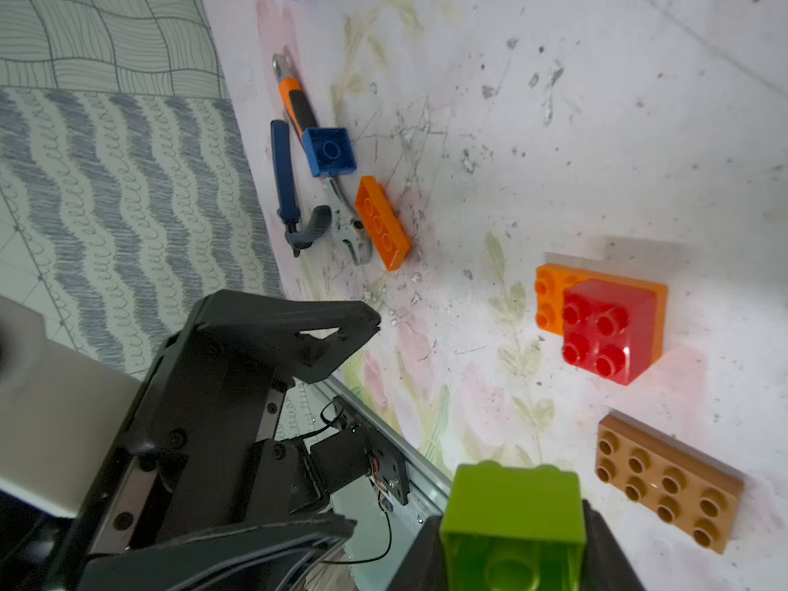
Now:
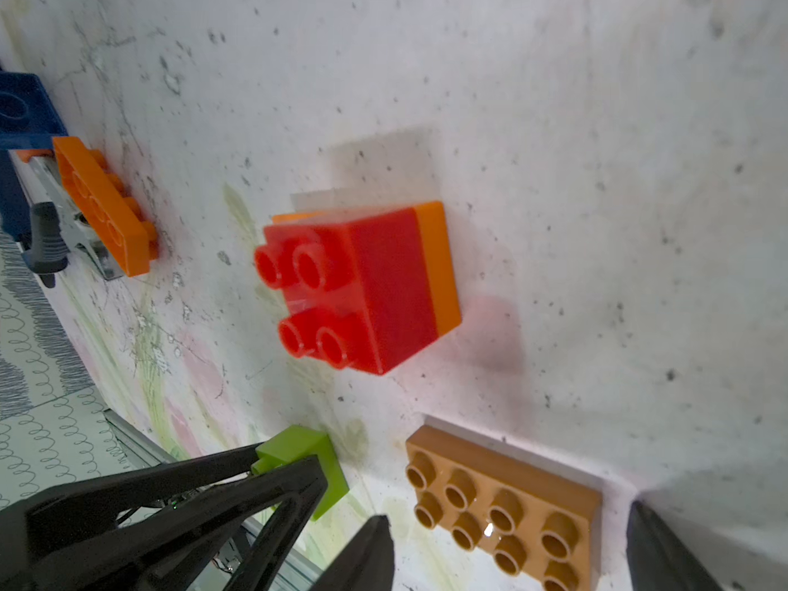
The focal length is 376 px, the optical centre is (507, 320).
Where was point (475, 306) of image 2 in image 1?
[674, 350]
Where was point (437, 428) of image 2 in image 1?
[620, 419]
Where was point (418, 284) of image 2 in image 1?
[649, 335]
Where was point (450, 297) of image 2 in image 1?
[659, 342]
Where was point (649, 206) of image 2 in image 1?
out of view
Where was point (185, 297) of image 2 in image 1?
[418, 289]
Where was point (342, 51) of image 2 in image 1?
[617, 187]
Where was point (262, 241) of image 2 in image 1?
[507, 272]
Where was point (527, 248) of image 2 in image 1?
[724, 325]
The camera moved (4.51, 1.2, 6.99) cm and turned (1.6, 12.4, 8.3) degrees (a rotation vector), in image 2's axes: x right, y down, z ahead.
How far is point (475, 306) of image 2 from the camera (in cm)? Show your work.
Same point in image 1: (674, 350)
Lens distortion: small
With the camera's turn undone = (674, 350) rotated by (-1.6, -12.4, -8.3) degrees = (587, 341)
Shift in x = 587 - 475 = 112 px
Pixels from centre = 587 - 507 = 80 px
Depth = (focal length * move right - pixels from centre * move ahead) / shift = (376 * 4.51 - 80 * 6.99) / 112 = (1695.76 - 559.2) / 112 = 1136.56 / 112 = 10.1 cm
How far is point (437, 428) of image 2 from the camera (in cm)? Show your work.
Same point in image 1: (620, 419)
Lens distortion: small
With the camera's turn undone = (620, 419) rotated by (-1.6, -12.4, -8.3) degrees = (549, 415)
Shift in x = 549 - 437 = 112 px
Pixels from centre = 549 - 507 = 42 px
Depth = (focal length * move right - pixels from centre * move ahead) / shift = (376 * 4.51 - 42 * 6.99) / 112 = (1695.76 - 293.58) / 112 = 1402.18 / 112 = 12.5 cm
